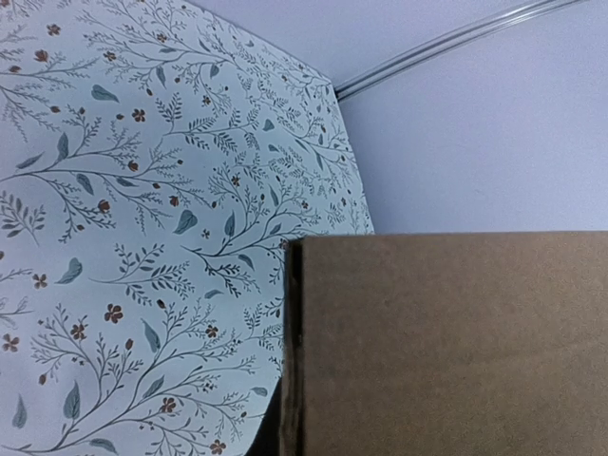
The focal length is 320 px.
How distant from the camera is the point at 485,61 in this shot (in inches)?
22.42

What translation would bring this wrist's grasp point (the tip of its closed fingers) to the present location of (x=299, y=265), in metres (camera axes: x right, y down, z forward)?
(-0.001, -0.045, -0.033)

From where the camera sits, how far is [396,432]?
0.147ft

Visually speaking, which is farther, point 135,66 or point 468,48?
point 468,48

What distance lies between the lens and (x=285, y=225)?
0.446 metres

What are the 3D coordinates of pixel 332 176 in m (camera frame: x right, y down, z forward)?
(0.057, -0.087, 0.591)

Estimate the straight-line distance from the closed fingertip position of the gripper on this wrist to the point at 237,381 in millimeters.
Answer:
257

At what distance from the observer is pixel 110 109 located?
0.273 meters

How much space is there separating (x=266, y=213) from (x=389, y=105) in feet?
1.539

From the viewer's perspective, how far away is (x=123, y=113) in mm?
284

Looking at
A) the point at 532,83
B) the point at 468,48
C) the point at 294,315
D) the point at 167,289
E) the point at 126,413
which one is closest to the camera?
the point at 294,315

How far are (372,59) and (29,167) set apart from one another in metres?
0.695

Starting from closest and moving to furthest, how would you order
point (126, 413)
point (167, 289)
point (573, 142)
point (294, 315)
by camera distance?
point (294, 315) < point (126, 413) < point (167, 289) < point (573, 142)

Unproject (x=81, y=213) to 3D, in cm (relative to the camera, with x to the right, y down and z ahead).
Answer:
(-18.6, -0.9, 23.1)

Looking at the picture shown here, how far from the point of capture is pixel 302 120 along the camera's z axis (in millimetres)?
565

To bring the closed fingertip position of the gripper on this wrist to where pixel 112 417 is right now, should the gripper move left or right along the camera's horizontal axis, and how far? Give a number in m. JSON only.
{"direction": "left", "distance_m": 0.154}

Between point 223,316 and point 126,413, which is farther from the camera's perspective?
point 223,316

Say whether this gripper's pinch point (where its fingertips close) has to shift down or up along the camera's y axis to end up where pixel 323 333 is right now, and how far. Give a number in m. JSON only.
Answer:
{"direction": "up", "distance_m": 0.034}

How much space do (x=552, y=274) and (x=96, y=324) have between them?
0.284 metres

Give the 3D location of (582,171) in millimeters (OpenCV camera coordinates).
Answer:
(544, -100, 457)

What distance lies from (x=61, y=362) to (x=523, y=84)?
83.1 centimetres

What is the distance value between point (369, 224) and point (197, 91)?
1.417 ft

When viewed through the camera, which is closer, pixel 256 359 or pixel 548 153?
pixel 256 359

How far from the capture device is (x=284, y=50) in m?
0.586

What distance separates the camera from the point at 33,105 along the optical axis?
207 mm

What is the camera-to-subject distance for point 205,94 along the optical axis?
1.266ft

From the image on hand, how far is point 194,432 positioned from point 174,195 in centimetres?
23.8
